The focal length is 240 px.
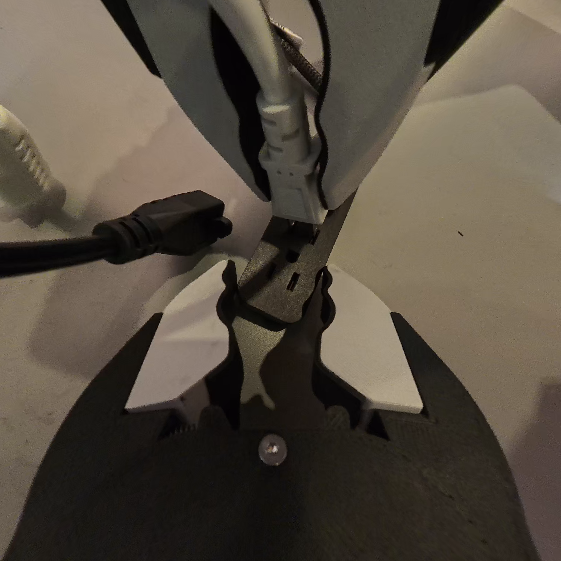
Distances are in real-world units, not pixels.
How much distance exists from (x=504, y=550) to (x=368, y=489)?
0.02m

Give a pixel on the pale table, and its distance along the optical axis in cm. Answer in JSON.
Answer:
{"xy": [459, 273], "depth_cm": 16.9}

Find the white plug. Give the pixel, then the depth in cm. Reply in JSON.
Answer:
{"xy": [293, 193], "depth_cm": 9.9}

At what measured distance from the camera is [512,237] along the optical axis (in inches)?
7.13

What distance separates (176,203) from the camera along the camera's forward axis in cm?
11.7

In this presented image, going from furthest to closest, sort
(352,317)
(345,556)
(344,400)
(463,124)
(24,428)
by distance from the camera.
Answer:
(463,124) > (24,428) > (352,317) > (344,400) > (345,556)

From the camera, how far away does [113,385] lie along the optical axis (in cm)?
6.6

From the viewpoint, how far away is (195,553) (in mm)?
38

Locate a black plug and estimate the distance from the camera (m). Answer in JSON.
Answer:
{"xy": [179, 224], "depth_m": 0.111}

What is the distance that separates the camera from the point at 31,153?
116 mm

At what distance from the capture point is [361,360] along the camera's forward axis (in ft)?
0.24

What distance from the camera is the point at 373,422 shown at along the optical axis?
0.201 ft

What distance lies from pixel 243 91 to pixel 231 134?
0.01 meters

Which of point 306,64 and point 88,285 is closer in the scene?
point 88,285

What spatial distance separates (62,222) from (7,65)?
123 millimetres

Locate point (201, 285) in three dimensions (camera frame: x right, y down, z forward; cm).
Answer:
(-3.5, 0.2, 10.7)

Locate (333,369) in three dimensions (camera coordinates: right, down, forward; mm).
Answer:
(15, 26, 70)

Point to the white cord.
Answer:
[266, 56]

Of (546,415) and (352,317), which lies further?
(546,415)

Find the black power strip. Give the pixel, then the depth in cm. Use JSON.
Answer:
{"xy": [283, 273], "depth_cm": 12.8}

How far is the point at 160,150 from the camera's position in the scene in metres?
0.16

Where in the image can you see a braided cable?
(301, 65)

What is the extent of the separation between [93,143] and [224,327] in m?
0.16
